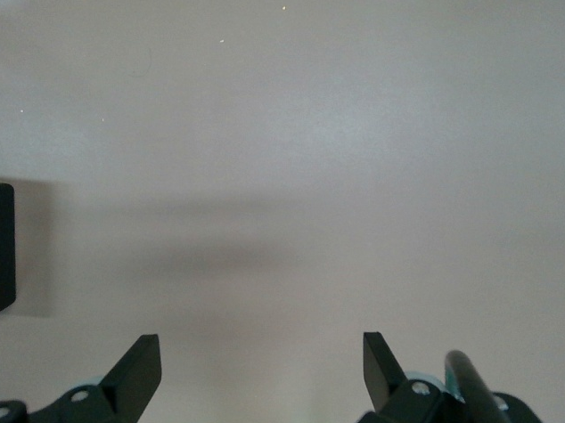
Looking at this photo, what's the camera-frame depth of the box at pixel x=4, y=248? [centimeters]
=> 60
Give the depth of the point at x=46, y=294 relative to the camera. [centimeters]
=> 64
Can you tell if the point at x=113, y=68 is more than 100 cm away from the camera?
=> No.
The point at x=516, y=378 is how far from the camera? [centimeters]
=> 65
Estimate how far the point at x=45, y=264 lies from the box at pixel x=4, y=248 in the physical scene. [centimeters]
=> 7
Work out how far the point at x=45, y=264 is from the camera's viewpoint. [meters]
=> 0.63
